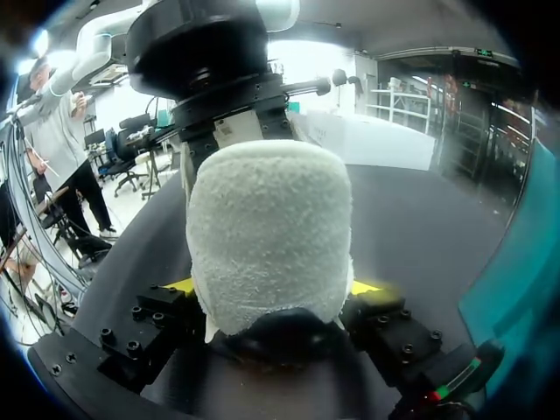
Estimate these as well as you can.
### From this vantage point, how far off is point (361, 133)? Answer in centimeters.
33.3 centimeters

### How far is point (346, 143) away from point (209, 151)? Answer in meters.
0.315 meters

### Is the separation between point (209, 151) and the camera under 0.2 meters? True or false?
True

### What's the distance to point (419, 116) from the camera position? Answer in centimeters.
234.0 centimeters

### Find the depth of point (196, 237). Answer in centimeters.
6.2 centimeters

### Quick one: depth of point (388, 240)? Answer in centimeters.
17.0 centimeters

